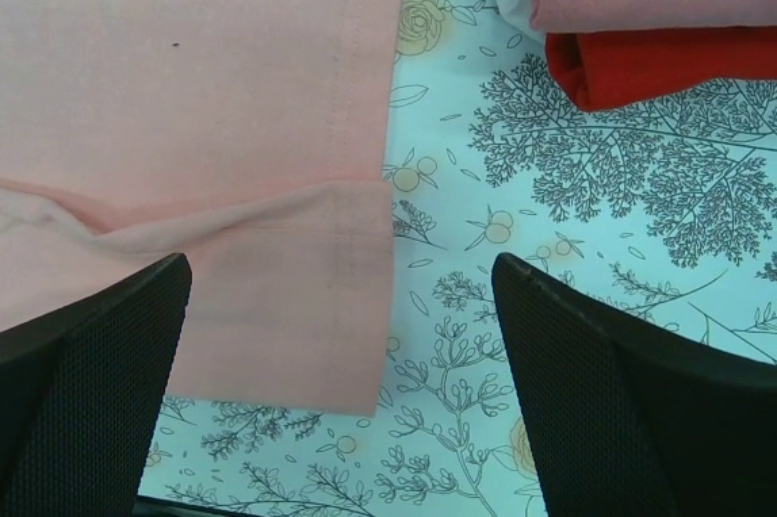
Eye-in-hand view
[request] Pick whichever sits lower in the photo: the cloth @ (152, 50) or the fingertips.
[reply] the fingertips
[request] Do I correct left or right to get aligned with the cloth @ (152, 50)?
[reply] left
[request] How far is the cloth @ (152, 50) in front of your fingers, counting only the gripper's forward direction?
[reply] 0.116 m
